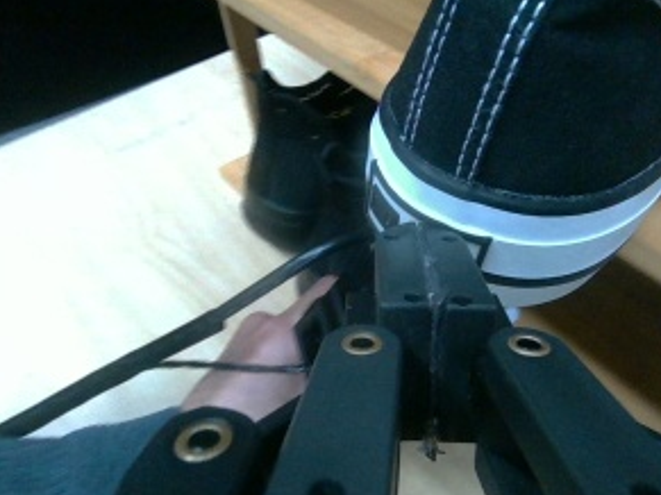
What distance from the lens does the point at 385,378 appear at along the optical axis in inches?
2.58

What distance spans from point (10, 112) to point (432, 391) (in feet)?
2.76

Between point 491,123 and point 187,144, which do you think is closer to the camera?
point 491,123

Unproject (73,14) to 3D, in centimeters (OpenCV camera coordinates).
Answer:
(-35.3, -32.2, 70.4)

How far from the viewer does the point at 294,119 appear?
303 millimetres

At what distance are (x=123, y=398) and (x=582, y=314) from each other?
30.3 cm

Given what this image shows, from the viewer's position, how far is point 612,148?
0.12 metres

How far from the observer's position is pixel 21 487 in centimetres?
20.2

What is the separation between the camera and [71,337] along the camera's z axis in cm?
34.9

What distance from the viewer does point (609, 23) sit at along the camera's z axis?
0.10 meters

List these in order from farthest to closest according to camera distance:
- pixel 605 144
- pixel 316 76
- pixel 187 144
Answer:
pixel 316 76, pixel 187 144, pixel 605 144

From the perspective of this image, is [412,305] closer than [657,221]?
Yes

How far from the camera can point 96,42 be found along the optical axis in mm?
730

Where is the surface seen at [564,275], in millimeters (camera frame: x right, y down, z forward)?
(67, 8, 137)

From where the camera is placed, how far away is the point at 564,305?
1.078ft

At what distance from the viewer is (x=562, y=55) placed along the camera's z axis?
0.351 feet

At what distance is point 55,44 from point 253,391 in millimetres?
703

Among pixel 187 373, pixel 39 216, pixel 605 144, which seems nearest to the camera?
pixel 605 144

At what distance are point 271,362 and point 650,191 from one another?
0.542 ft

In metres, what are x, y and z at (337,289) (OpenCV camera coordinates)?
(0.003, 0.018, 0.216)

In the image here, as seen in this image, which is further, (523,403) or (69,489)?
(69,489)

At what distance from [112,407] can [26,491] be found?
11.4cm

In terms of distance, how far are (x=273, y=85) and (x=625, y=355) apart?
0.28 m
